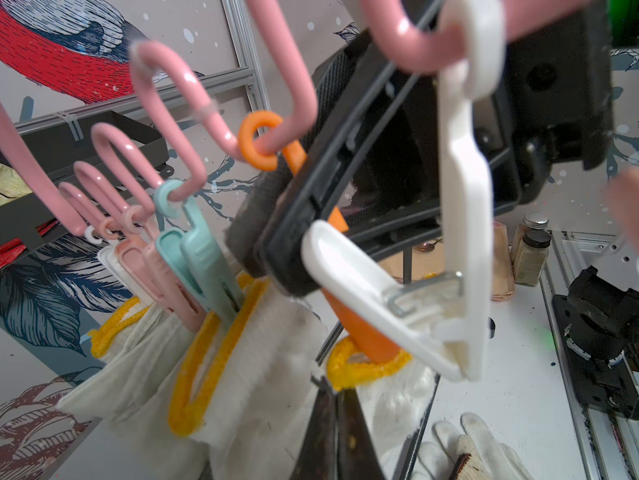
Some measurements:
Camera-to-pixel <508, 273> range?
56.0 centimetres
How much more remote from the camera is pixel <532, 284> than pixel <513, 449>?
18.5 centimetres
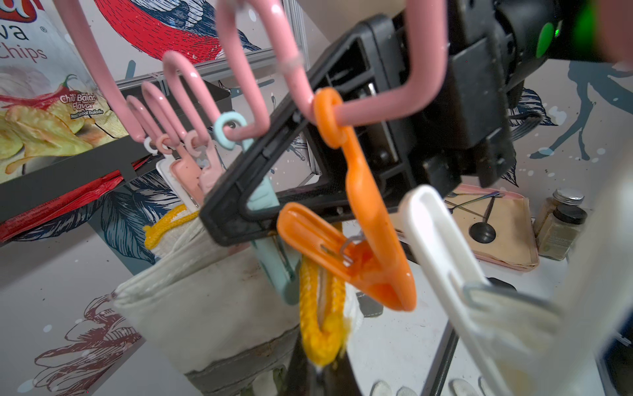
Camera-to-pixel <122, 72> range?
40.7 centimetres
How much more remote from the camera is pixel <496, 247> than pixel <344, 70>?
42.8 centimetres
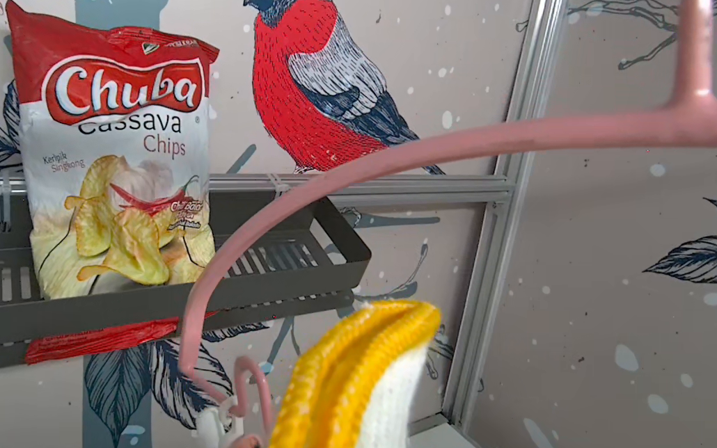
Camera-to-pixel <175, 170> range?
37.5 centimetres
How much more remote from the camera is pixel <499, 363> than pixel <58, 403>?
40.0 centimetres
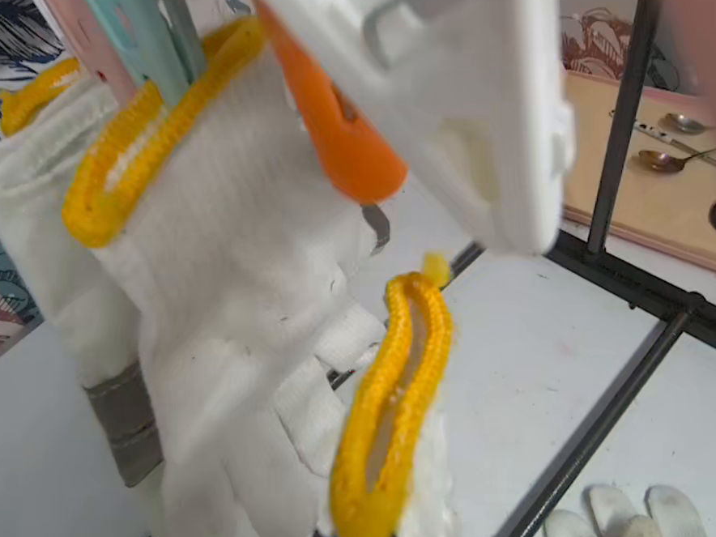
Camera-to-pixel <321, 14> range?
6.4 centimetres
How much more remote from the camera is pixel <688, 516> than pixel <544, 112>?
31.8 centimetres
